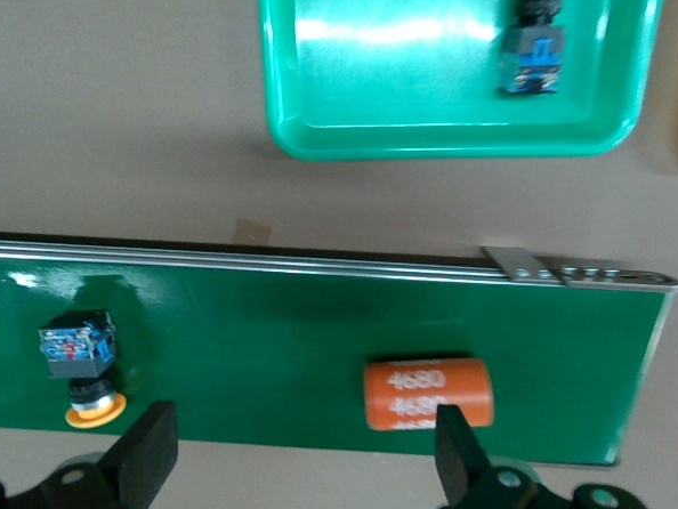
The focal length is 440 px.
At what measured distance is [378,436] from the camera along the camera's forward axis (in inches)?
13.26

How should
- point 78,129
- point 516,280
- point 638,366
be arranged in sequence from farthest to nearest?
point 78,129
point 638,366
point 516,280

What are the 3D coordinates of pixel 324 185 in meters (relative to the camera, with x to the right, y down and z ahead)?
(-0.011, -0.054, 0.343)

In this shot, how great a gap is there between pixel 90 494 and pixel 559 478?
0.464 metres

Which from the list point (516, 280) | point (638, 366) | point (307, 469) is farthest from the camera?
point (307, 469)

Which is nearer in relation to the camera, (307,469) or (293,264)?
(293,264)

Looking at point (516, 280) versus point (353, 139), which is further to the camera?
point (353, 139)

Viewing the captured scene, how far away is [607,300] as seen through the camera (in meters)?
0.295

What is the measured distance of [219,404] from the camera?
33.3cm

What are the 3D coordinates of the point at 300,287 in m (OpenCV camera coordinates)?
(-0.026, 0.022, 0.299)

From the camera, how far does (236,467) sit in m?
0.445

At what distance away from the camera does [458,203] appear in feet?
1.129

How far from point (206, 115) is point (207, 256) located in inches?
4.19

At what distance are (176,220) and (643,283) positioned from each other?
1.133ft

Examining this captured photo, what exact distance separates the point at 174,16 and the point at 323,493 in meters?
0.449

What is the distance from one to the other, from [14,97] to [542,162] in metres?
0.400

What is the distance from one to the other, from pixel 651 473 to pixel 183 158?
52.1cm

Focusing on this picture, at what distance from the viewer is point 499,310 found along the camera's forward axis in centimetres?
30.0

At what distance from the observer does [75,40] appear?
314 mm

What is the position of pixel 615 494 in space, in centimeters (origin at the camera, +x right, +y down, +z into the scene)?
(6.0, 5.2, 9.5)

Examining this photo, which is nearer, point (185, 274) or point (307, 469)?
point (185, 274)

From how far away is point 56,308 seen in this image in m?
0.312

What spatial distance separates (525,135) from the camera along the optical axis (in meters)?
0.314
